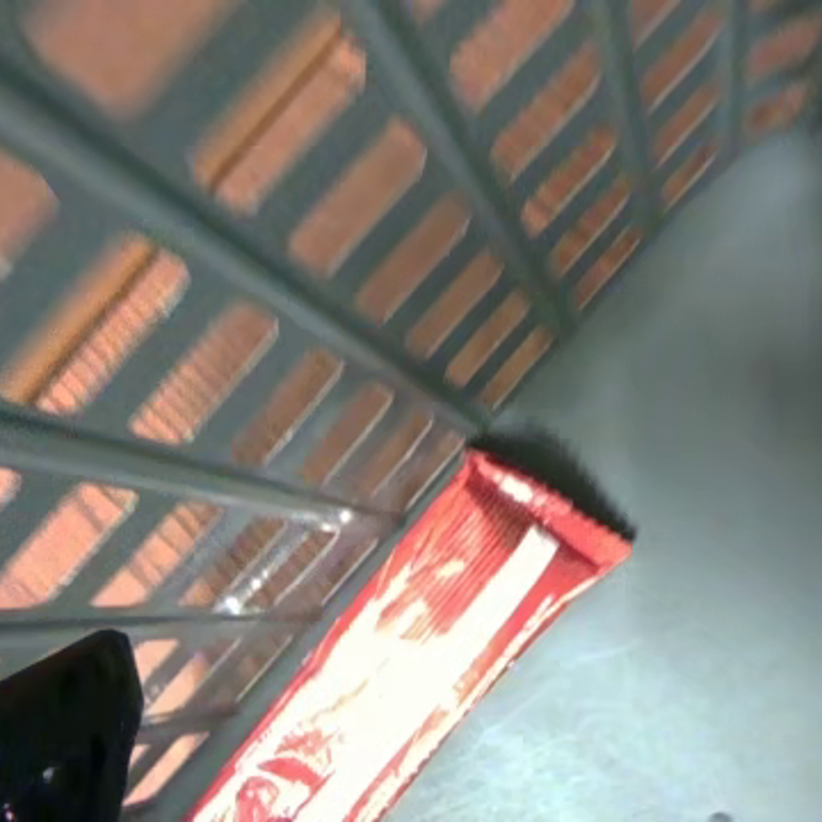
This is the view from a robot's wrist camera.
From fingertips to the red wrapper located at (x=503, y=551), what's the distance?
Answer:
10.7 centimeters.
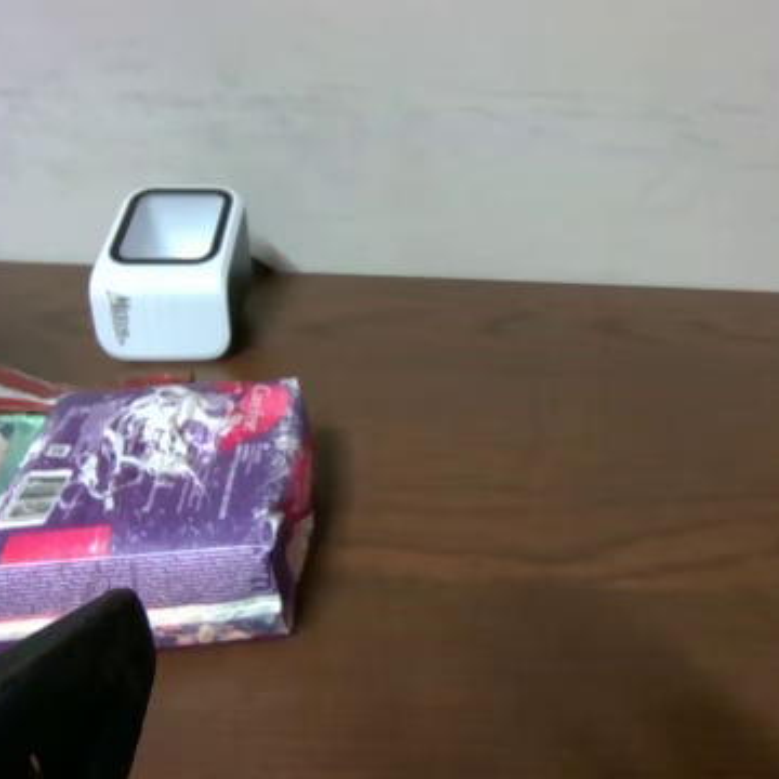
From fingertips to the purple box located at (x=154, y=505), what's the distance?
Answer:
21.7 centimeters.
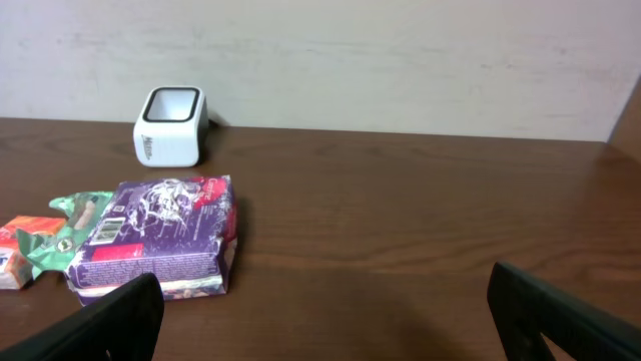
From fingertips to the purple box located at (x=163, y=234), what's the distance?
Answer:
21.6 centimeters.
